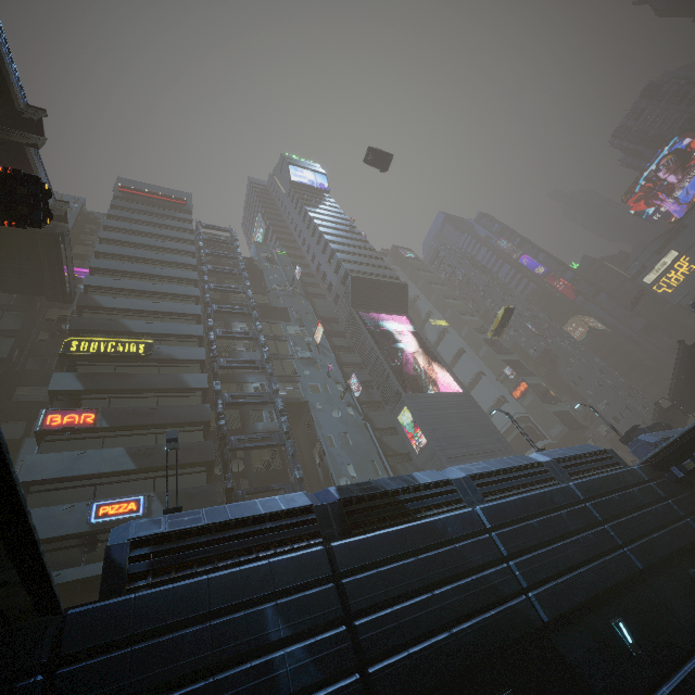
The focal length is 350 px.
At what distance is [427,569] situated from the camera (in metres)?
10.4

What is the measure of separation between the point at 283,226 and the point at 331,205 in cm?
1022

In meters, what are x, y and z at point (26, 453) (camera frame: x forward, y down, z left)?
(20.55, 6.26, 18.97)

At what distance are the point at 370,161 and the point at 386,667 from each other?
4268 centimetres

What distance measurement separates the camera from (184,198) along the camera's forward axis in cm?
4991

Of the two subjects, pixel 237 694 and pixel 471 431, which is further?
pixel 471 431

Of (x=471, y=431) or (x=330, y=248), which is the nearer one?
(x=471, y=431)

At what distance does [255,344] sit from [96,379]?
1468 cm

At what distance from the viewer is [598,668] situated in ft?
33.0

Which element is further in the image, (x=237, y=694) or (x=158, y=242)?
(x=158, y=242)

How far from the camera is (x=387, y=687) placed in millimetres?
7922

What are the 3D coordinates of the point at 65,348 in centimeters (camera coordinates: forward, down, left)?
(2327, 4, 1887)

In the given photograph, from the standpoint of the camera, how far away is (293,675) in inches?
297

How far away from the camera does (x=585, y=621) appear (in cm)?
1103

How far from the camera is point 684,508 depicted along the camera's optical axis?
1709 centimetres

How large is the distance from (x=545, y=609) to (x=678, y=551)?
8.97m

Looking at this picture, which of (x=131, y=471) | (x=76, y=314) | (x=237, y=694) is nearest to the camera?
(x=237, y=694)

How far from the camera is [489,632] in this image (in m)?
9.59

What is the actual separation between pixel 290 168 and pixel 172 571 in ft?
248

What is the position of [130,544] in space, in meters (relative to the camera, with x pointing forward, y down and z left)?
(8.73, 4.95, 5.45)

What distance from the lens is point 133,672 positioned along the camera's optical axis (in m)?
6.78

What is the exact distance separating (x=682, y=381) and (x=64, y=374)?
55.7 meters

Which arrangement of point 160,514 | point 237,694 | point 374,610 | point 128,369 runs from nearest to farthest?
point 237,694 < point 374,610 < point 160,514 < point 128,369
